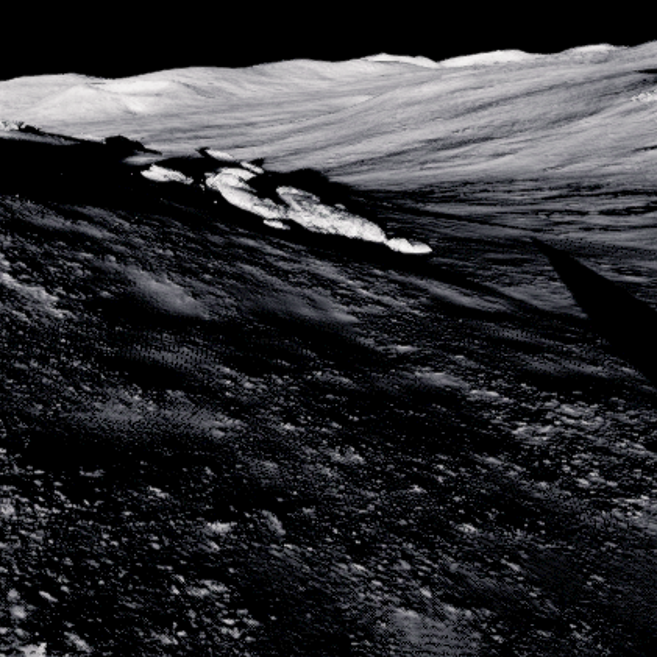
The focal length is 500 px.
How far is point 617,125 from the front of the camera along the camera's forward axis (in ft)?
102

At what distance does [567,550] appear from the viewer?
303 cm

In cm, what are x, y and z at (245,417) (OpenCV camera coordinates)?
(-58, 59, 345)

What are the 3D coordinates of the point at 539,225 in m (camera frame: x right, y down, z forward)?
(6.33, -3.22, 15.65)

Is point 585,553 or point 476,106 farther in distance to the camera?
point 476,106

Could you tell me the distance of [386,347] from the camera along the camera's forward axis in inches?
213

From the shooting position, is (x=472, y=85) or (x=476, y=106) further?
(x=472, y=85)

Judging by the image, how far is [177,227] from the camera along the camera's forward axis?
7.48 m

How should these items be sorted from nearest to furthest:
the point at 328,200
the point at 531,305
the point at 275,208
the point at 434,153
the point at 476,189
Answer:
1. the point at 531,305
2. the point at 275,208
3. the point at 328,200
4. the point at 476,189
5. the point at 434,153

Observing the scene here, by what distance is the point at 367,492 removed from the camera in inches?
119

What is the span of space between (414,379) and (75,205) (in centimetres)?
556

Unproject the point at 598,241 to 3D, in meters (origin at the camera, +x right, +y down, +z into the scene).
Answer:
(7.00, -2.37, 13.65)

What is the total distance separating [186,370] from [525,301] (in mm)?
6131

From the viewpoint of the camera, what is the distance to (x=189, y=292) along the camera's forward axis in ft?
17.6

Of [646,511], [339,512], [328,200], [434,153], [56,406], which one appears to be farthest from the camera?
[434,153]

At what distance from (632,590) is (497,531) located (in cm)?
67

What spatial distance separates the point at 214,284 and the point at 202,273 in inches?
12.9

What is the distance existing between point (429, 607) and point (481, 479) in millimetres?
1250

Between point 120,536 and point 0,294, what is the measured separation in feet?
9.95

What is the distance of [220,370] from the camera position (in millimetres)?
4007

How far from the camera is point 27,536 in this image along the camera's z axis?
212 centimetres

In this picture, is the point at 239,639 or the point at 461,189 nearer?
the point at 239,639

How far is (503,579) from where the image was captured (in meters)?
2.67
